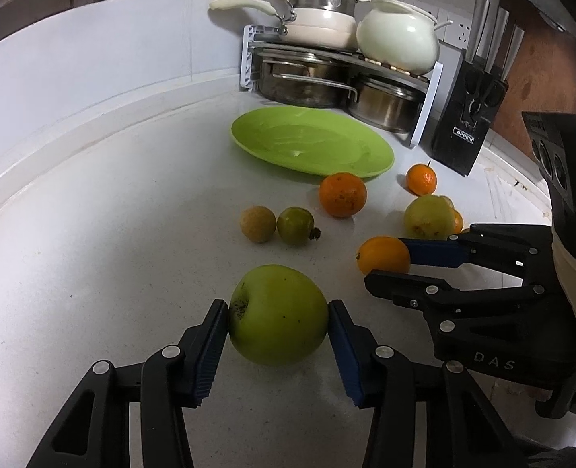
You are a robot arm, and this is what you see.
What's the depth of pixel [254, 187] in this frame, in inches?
9.4 in

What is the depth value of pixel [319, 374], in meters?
0.125 m

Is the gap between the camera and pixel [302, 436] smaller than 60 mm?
Nope

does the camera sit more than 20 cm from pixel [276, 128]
Yep

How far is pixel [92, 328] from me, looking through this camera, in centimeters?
11.7 cm

